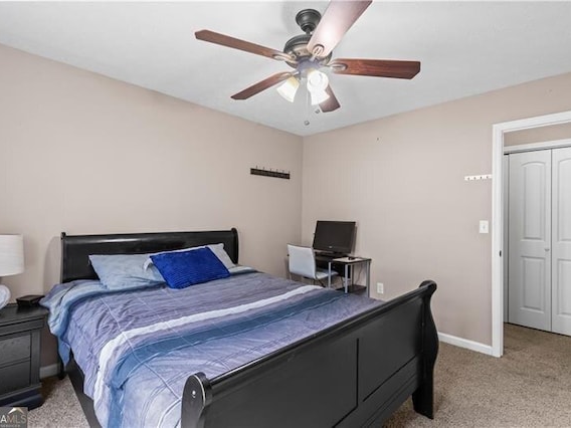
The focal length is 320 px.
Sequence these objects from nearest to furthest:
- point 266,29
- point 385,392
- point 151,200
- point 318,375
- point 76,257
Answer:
point 318,375 < point 385,392 < point 266,29 < point 76,257 < point 151,200

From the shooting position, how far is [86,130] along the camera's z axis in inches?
106

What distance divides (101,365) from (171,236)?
1753 millimetres

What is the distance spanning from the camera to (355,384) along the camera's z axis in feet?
4.90

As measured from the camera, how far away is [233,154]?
3797 mm

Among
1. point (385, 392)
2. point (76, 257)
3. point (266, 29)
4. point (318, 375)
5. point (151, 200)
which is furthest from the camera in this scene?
point (151, 200)

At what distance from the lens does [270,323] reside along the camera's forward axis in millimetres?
1703

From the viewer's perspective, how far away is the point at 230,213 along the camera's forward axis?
3.77 meters

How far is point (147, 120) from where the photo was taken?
9.97 feet

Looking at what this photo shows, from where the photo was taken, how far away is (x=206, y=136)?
3528 mm

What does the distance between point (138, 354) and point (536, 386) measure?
2.81 metres

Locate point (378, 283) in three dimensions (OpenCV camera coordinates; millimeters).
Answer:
(1121, 843, 3793)

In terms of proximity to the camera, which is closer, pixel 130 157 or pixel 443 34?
pixel 443 34

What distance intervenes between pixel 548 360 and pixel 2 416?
416cm

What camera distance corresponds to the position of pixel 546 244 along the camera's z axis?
3.52 metres

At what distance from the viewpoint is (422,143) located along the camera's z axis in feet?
11.2

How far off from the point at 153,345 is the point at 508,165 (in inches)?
165

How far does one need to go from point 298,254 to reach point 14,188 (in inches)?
103

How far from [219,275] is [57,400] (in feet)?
4.52

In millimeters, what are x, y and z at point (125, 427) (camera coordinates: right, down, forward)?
(-603, 804, 1187)

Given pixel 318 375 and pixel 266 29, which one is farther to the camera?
pixel 266 29

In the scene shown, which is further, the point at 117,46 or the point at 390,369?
the point at 117,46

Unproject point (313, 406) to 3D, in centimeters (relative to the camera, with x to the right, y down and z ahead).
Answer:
(11, 77, 127)
